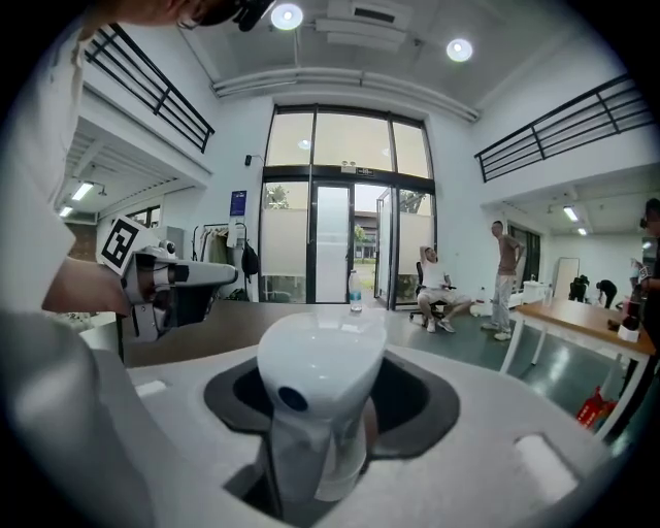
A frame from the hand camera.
### The surface at (x=392, y=178) is how far from the camera (metres)? No need to be exact. Leave out the unit.
2.7

### camera distance: the surface at (x=224, y=238) less than the surface at (x=415, y=182)?
yes

### Depth estimate for the surface at (x=195, y=218), please. Measure in metres. No need to be exact. Leave out the unit.
2.3

### Say the depth of the surface at (x=215, y=232). Measure in metres. No need to be exact. Leave out the unit.
2.0

### The surface at (x=334, y=250): less than 4 meters from camera?
yes

### distance from camera to the surface at (x=458, y=243) (metres)? No need to be exact. Leave out the unit.
2.6

